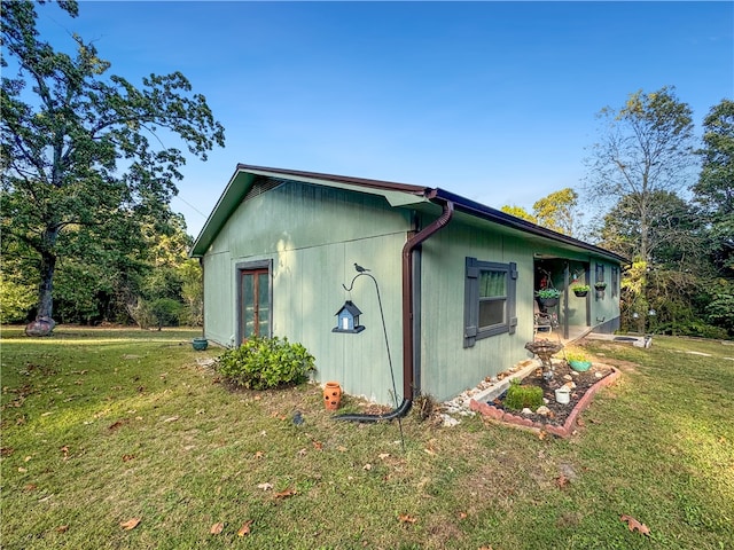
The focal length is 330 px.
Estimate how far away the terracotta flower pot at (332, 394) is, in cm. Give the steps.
Edge pixels: (332, 381), (332, 410)
True span ≈ 36.6 cm
Apparent span = 410 − 381 = 29 px
Depth = focal length × true span ÷ apparent span = 330 × 36.6 ÷ 29 = 416.5 cm
